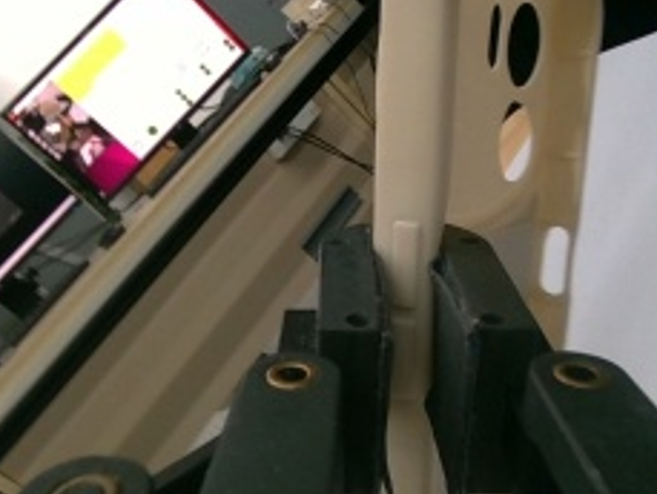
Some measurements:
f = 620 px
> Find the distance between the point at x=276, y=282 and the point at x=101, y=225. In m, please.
The estimated distance from the point at x=101, y=225 to the point at x=276, y=282 is 0.586 m.
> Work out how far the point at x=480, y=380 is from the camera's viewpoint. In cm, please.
The range from the camera to the point at x=480, y=380 is 7.4 cm.
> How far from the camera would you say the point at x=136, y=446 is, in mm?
Relative to the camera, the point at x=136, y=446 sits at a depth of 1376 mm.
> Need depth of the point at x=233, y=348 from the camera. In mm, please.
Looking through the camera, the point at x=233, y=348 is about 1485 mm away.
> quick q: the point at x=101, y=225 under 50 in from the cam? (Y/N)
N.
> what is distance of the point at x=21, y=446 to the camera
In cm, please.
In camera coordinates, the point at x=21, y=446 has a depth of 126.9 cm.
